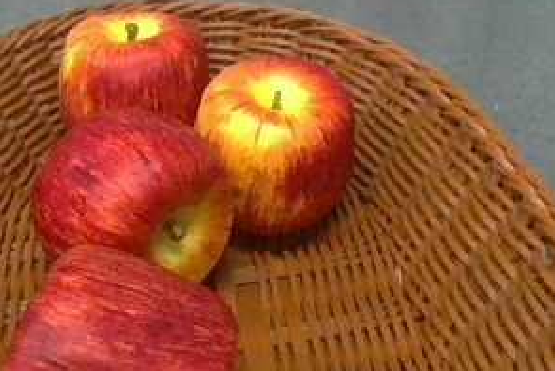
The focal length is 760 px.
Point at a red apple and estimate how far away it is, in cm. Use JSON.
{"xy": [278, 118], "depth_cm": 29.2}
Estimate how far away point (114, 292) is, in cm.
19.8
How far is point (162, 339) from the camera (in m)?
0.193
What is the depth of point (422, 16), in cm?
56.9
